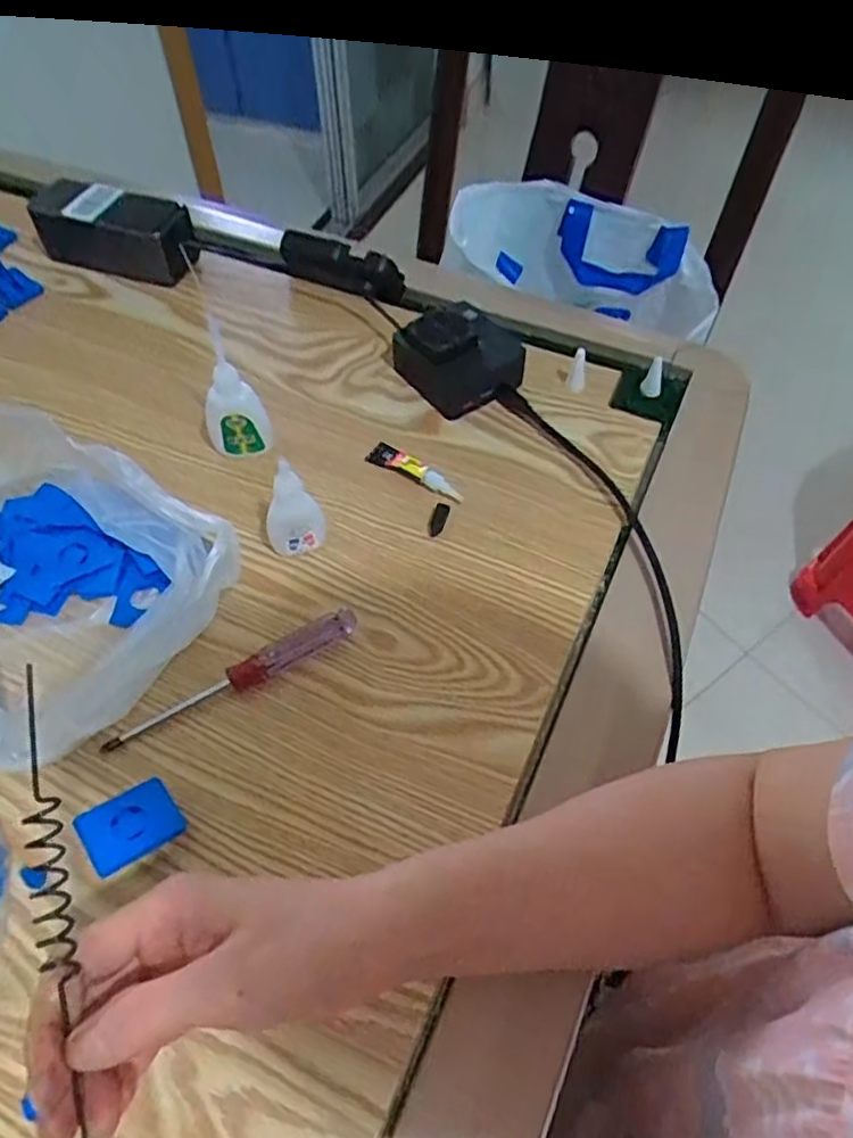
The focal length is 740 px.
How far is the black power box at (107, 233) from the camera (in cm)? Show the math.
Opposite edges: (28, 212), (200, 251)
Actual size across the line of sight ~ 15.0 cm
Size in the image = sqrt((200 - 28)**2 + (251 - 212)**2) = 176 px
Depth = focal length * actual size / size in the image = 740 * 15.0 / 176 = 63.1 cm
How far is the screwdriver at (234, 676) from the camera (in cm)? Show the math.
Opposite edges: (103, 751), (355, 615)
Actual size across the line of sight ~ 16.0 cm
Size in the image = sqrt((355 - 103)**2 + (751 - 615)**2) = 286 px
Depth = focal length * actual size / size in the image = 740 * 16.0 / 286 = 41.4 cm
